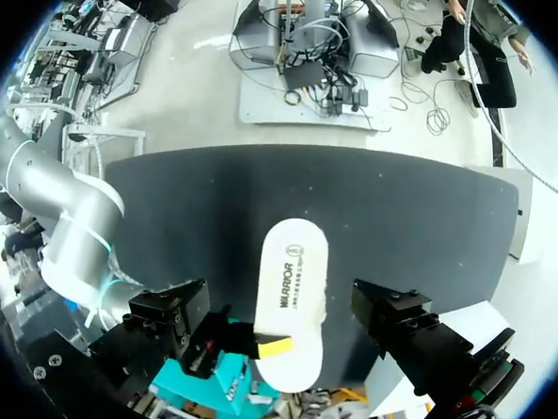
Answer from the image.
Report the depth value at the surface at (290, 97).
Answer: Approx. 89.8 centimetres.
From this vantage point, how far off is the surface at (327, 344)?
Answer: Approx. 39.0 centimetres.
Farther one, the surface at (324, 269) or the surface at (248, 165)?
Answer: The surface at (248, 165).
how far away is the surface at (253, 357) from the camera in this shot
Answer: Approx. 17.5 centimetres.
I'm checking: the surface at (161, 90) further than 200 centimetres from the camera?
Answer: No.
depth from camera for the surface at (327, 85)
Answer: Approx. 84.0 centimetres.
